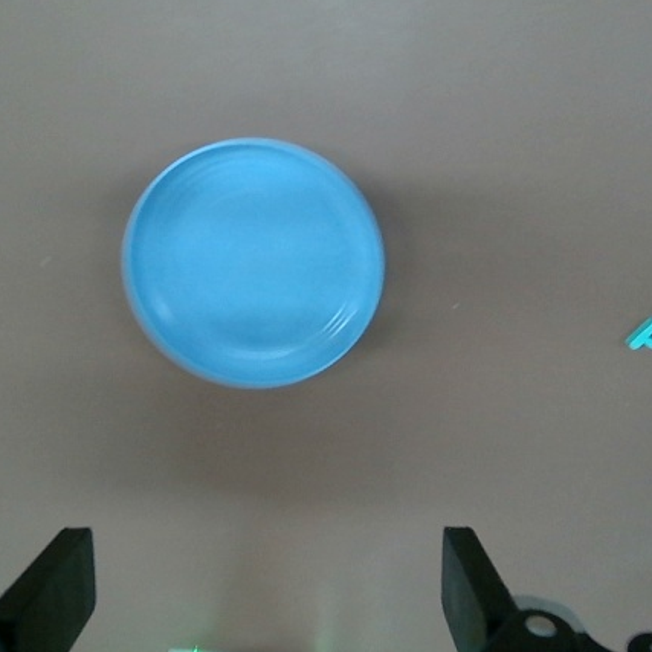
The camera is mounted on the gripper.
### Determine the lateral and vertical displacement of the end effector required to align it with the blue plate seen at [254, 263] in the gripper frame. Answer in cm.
Left by 3.2 cm, then up by 7.7 cm.

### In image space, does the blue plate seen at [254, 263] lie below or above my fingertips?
Above.

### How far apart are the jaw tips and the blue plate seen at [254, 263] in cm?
32.2 cm.

